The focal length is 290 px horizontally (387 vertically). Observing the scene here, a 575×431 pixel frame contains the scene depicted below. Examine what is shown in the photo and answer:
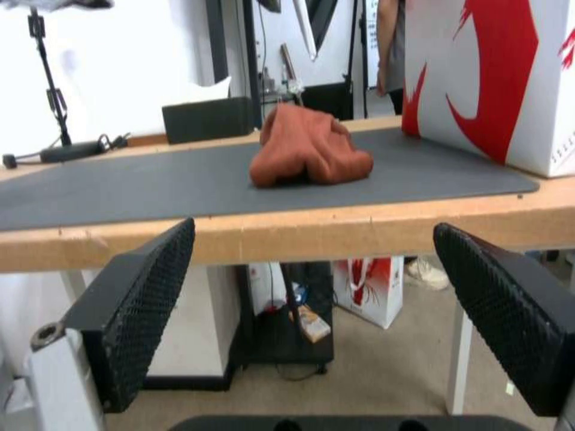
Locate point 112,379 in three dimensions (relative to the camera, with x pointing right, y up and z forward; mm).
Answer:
(-42, -29, 70)

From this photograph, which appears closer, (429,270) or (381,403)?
(381,403)

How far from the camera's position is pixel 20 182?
542mm

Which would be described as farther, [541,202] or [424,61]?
[424,61]

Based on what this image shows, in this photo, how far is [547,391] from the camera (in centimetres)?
7.1

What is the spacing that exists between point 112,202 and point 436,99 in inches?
16.46

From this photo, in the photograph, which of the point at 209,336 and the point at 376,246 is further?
the point at 209,336

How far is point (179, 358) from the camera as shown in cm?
118.7

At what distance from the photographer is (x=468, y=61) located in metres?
0.318

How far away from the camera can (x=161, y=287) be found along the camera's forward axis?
0.305 ft

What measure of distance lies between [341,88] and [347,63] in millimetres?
187

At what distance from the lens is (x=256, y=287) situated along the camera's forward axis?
1376mm

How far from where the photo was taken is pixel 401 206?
0.780ft

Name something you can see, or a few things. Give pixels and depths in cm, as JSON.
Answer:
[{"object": "small bag", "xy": [368, 287], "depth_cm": 136.9}, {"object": "rust-red towel", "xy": [308, 146], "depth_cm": 30.1}]

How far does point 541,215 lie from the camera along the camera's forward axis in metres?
0.206

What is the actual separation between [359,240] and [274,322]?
1.199 metres

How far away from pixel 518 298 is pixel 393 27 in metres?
1.305

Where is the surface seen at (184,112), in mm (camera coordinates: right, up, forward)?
(-286, 219, 811)
